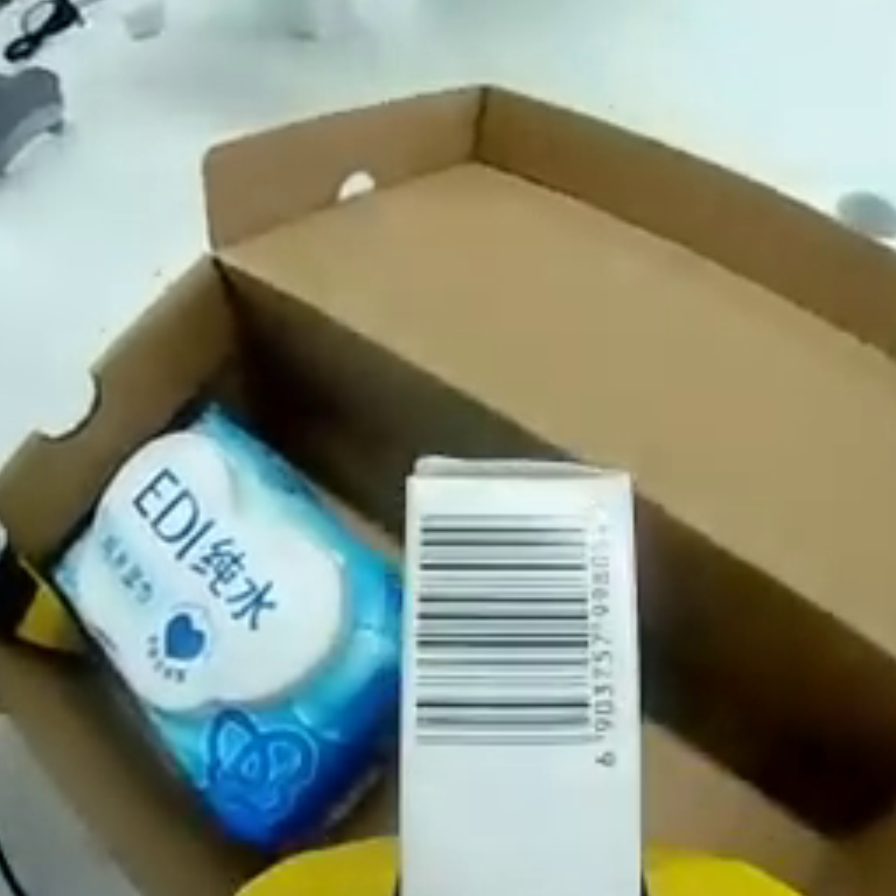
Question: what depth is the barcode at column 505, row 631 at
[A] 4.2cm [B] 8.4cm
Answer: B

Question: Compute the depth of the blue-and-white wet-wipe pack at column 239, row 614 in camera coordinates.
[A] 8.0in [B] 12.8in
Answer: A

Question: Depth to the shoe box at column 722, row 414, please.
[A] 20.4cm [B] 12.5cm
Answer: A

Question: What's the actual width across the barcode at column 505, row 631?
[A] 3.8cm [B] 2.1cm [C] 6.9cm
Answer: B

